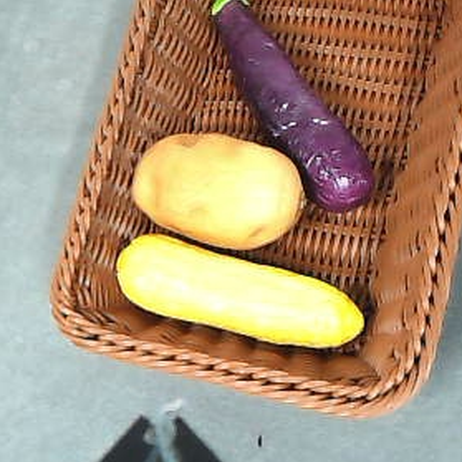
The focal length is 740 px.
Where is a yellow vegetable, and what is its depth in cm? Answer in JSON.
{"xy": [173, 277], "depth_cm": 38.6}
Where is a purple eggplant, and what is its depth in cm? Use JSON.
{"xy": [300, 125], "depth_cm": 39.0}
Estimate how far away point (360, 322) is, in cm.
37.9
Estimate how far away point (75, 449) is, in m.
0.43
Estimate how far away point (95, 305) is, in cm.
39.6
